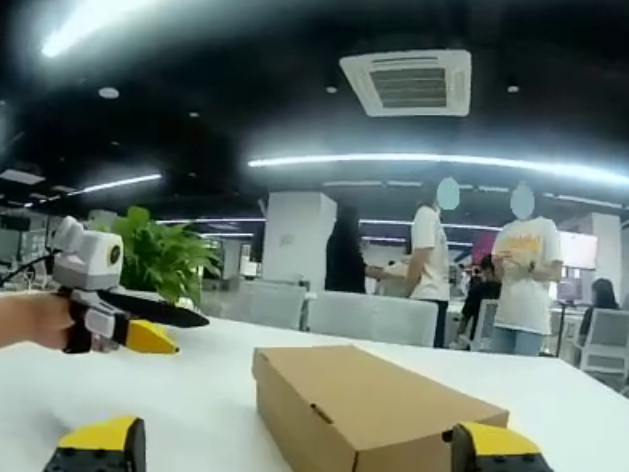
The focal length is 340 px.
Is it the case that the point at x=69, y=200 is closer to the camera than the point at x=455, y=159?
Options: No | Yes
No
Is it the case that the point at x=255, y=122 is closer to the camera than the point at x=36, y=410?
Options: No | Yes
No
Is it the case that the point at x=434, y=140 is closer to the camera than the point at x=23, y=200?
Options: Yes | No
Yes
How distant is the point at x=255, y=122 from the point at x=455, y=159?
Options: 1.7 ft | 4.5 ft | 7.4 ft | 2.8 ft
7.4 ft
